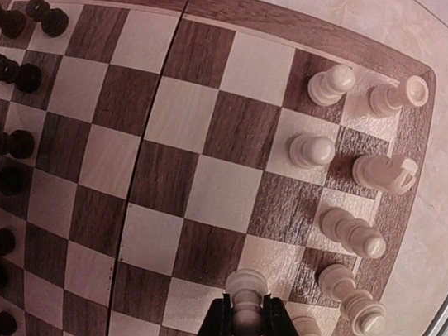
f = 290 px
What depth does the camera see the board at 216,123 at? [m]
I'd estimate 0.132 m.
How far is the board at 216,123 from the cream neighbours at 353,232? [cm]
I'd say 7.5 cm.
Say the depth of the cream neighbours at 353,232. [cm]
Roughly 10.7 cm from the viewpoint.
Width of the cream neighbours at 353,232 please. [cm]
1.4 cm wide.
